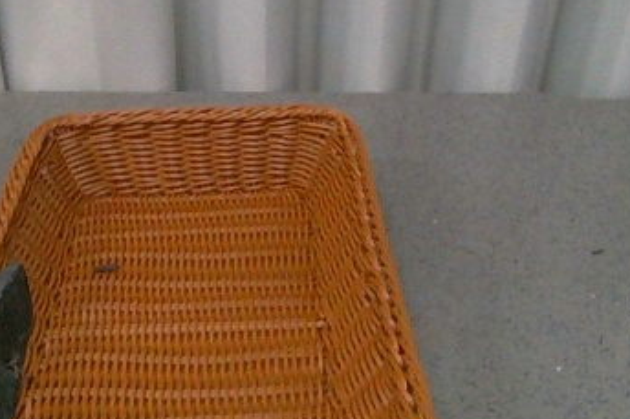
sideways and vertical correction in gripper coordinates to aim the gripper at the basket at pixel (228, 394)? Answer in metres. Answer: 0.026 left; 0.262 down
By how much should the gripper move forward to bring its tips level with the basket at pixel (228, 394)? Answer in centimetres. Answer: 19.5
